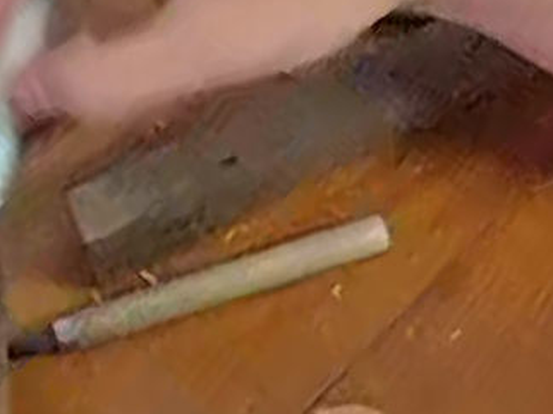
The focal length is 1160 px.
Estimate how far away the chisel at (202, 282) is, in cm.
35.5
